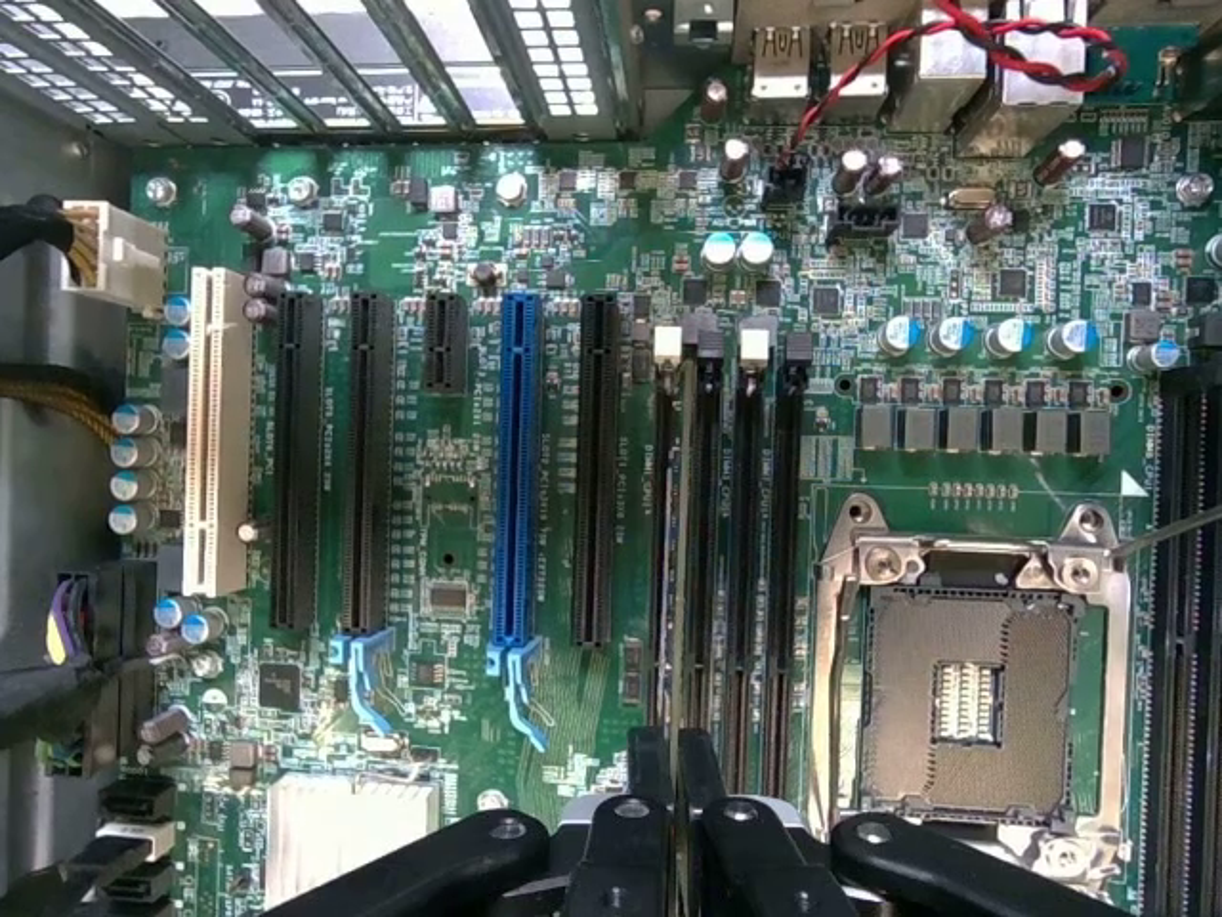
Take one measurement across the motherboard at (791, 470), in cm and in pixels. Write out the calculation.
Physical size ≈ 27.1 cm
Edge pixels: (122, 474), (1165, 469)
Apparent size = sqrt((1165 - 122)^2 + (474 - 469)^2) = 1043 px
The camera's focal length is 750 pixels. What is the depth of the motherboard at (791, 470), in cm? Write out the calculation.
Depth = focal length * physical size / apparent size = 750 * 27.1 / 1043 = 19.5 cm
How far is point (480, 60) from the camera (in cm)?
16.4
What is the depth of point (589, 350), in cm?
19.1
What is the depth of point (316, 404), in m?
0.203
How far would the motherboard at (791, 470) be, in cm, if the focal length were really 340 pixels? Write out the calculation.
Depth = focal length * physical size / apparent size = 340 * 27.1 / 1043 = 8.8 cm
